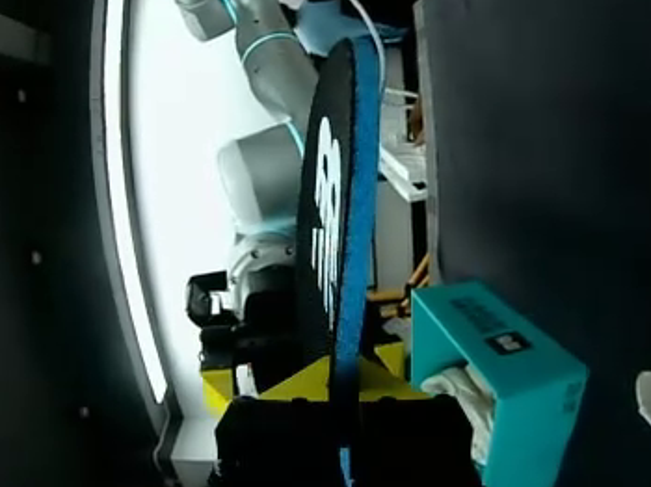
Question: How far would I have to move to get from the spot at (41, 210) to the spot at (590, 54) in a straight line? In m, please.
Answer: 3.561 meters

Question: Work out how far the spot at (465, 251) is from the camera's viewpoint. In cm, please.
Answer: 78.7 centimeters

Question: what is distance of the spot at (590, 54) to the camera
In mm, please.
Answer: 336 millimeters

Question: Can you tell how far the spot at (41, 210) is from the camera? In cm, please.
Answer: 266.9 centimeters

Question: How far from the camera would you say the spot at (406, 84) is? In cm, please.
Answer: 297.2 centimeters

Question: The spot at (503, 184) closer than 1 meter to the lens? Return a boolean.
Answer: true

